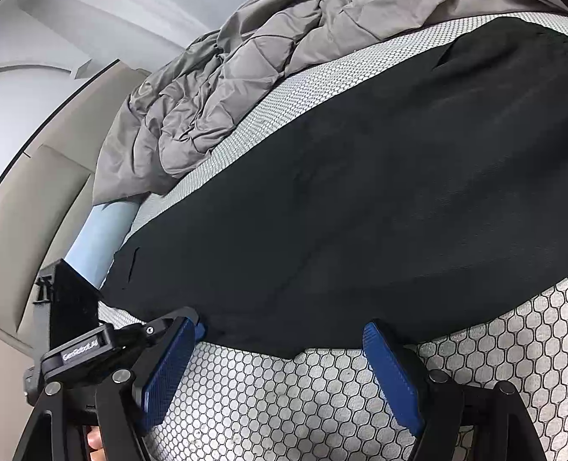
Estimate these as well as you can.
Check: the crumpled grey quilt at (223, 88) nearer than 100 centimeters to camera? yep
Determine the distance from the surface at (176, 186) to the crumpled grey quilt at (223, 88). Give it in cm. 30.2
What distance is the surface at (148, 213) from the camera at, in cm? 80.2
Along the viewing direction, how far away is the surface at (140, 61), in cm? 162.9
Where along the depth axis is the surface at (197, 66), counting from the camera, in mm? 776
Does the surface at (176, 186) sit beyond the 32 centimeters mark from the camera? yep
